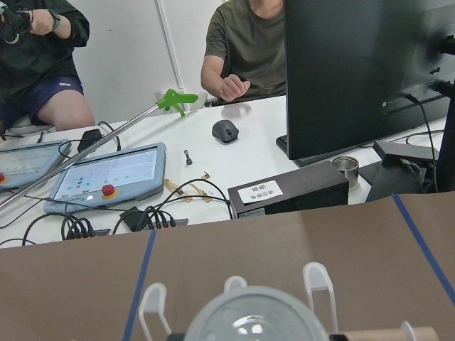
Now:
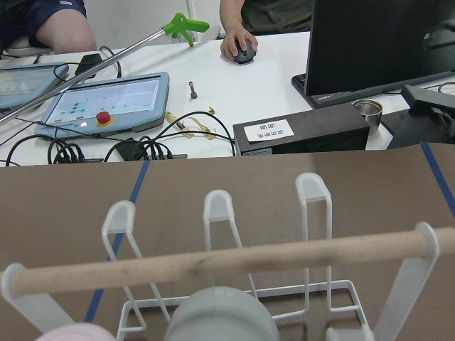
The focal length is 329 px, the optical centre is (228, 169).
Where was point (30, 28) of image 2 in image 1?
[32, 108]
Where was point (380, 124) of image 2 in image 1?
[359, 176]
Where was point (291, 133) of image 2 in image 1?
[280, 192]
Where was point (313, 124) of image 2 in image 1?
[299, 183]
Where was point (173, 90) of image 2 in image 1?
[169, 158]
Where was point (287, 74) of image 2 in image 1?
[271, 136]
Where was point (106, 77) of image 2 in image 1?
[107, 151]
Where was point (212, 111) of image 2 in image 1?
[207, 176]
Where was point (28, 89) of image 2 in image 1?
[34, 167]
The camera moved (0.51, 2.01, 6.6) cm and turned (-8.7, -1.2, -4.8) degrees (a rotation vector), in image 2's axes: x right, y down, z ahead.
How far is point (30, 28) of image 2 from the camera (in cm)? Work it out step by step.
In image 1: (32, 108)
Lens distortion: small
Without the rotation = (32, 108) rotated by (8.7, 1.2, 4.8) degrees = (41, 39)
Parallax in x = 41 − 30 = 11 px
Pixels from centre = 41 − 228 = -187 px
Depth = (focal length × move right − pixels from centre × move ahead) / parallax = (329 × 0.51 − (-187) × 6.6) / 11 = (167.79 − (-1234.2)) / 11 = 1401.99 / 11 = 127.5 cm
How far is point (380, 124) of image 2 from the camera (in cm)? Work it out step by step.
In image 1: (359, 176)
Lens distortion: small
Without the rotation = (359, 176) rotated by (8.7, 1.2, 4.8) degrees = (369, 137)
Parallax in y = 137 − 124 = 13 px
Pixels from centre = 137 − 169 = -32 px
Depth = (focal length × move down − pixels from centre × move ahead) / parallax = (329 × 2.01 − (-32) × 6.6) / 13 = (661.29 − (-211.2)) / 13 = 872.49 / 13 = 67.1 cm
